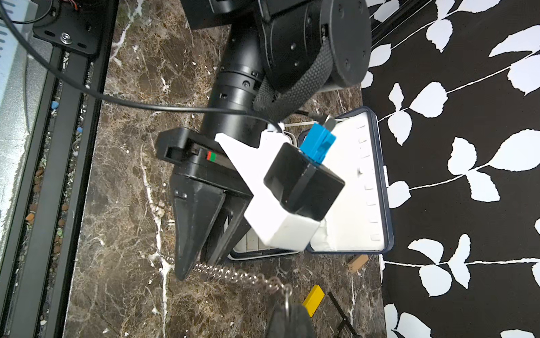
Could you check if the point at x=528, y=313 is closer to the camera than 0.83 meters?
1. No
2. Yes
2

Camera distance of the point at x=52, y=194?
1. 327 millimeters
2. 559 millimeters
1

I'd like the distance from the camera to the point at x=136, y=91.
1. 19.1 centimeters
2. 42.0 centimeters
2

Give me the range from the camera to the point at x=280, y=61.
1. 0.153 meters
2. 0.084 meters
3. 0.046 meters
1

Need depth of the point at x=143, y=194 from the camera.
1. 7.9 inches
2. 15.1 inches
2

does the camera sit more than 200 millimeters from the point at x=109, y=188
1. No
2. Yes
2

